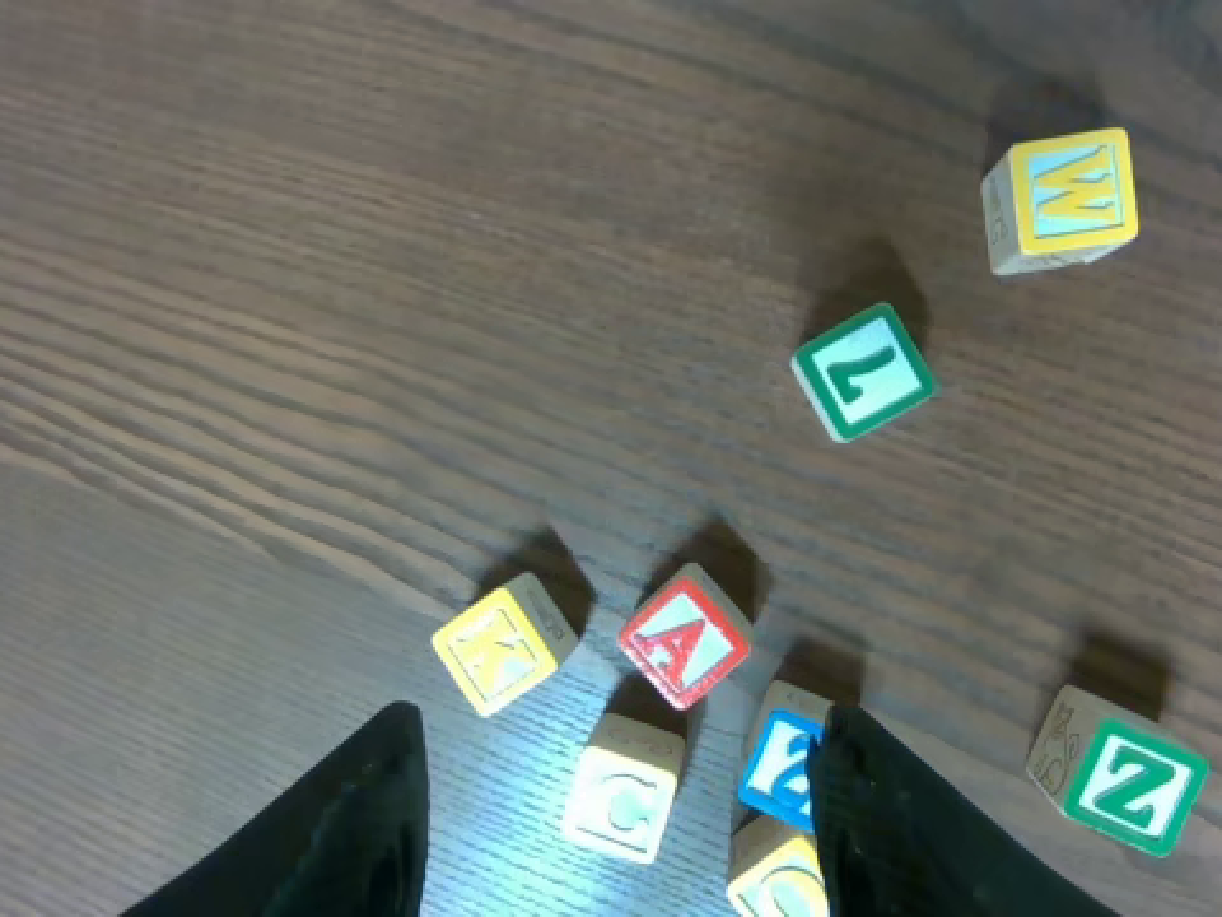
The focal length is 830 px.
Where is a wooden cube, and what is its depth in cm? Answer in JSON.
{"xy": [625, 780], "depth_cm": 24.4}
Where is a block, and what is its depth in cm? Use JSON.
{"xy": [1060, 199], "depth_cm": 22.0}
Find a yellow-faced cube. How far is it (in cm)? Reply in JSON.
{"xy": [507, 640], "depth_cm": 25.0}
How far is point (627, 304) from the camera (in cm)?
27.1
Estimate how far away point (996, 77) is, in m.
0.250
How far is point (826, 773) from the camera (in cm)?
7.6
